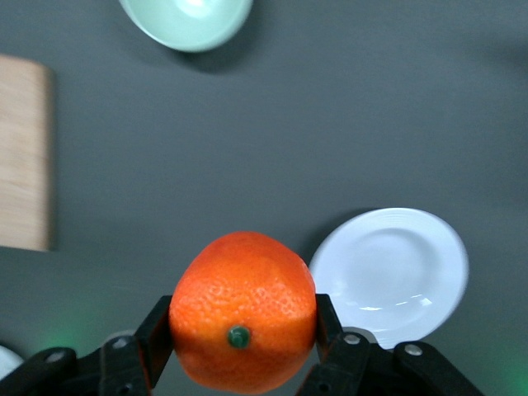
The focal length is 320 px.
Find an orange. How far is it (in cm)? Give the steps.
Position in the image: (242, 308)
Edges: (169, 312), (315, 312)
Size in the image = 315 - 169 = 146 px
Real size ≈ 6.3 cm
Distance = focal length × real size / size in the image = 320 × 6.3 / 146 = 13.8 cm
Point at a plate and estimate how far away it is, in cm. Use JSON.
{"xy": [391, 270], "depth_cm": 46.6}
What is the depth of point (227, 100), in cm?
40.2
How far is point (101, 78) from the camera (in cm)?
38.9
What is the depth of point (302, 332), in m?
0.13
